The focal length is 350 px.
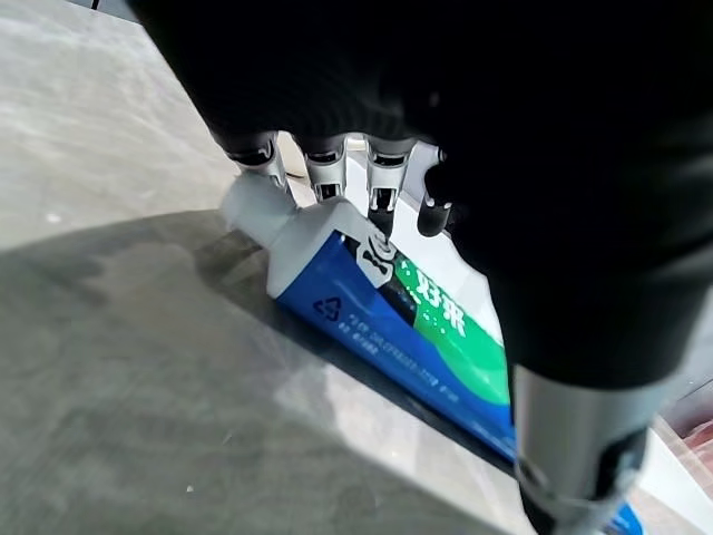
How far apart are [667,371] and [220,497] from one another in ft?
0.362

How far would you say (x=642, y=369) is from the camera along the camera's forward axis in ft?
0.196

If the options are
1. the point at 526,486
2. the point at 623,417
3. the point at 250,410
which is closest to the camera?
the point at 623,417

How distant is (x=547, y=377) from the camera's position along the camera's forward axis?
0.068 meters

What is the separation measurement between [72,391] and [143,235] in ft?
0.201

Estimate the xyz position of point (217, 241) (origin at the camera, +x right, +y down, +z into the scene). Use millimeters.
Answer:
(-64, -21, 152)

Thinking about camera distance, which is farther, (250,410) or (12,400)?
(250,410)

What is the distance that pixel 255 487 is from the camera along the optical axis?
0.344 feet

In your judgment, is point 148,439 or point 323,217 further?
point 323,217

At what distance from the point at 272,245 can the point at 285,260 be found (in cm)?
1.0

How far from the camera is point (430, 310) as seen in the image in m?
0.157

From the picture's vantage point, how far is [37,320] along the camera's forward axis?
3.82 inches

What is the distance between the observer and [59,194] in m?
0.120

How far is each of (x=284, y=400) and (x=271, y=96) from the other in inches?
3.83

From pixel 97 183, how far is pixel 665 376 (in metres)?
0.178

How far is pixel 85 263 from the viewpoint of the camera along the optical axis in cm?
11.3

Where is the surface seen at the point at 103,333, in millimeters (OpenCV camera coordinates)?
(-79, 13, 106)

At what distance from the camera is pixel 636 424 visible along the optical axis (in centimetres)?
6.9

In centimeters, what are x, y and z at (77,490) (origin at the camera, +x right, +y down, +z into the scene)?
(-6.7, 4.6, 8.0)

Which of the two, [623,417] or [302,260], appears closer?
[623,417]

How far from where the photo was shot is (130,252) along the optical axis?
124 millimetres

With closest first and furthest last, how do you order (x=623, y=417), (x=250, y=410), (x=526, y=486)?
(x=623, y=417) → (x=526, y=486) → (x=250, y=410)
